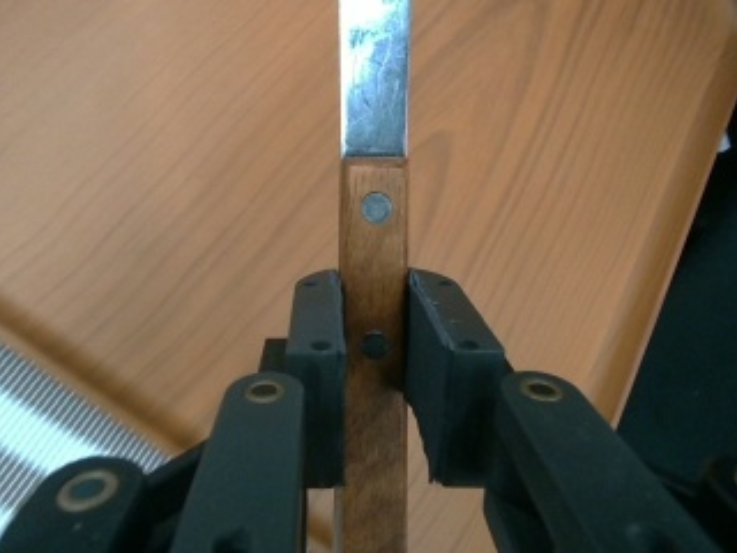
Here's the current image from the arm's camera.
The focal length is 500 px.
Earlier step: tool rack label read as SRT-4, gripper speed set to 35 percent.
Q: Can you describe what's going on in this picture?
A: A dark two-fingered gripper is seen from above a wood-grain surface, with a wooden-handled metal tool between its fingers. A shiny ridged strip shows in the lower left, and the area past the surface's edge on the right is dark.
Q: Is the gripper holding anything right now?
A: Yes, it is holding a wooden handle with a flat metal blade.
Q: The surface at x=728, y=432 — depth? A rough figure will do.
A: about 0.24 meters
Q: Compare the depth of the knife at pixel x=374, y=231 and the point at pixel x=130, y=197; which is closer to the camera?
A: the knife
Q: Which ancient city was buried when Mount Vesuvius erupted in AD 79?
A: Pompeii
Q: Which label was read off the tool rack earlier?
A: SRT-4
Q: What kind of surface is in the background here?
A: A wood-grain tabletop
